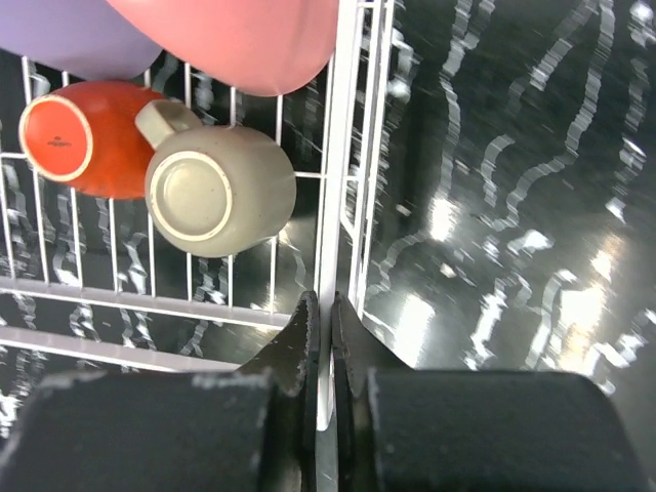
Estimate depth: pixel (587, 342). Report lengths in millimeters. 254 mm.
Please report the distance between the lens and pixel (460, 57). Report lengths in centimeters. 23.3 cm.
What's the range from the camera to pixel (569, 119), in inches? 9.0 in.
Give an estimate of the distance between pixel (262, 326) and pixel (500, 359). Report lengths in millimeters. 165 mm.
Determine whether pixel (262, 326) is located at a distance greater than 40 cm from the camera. No.
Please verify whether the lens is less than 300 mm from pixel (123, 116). Yes.
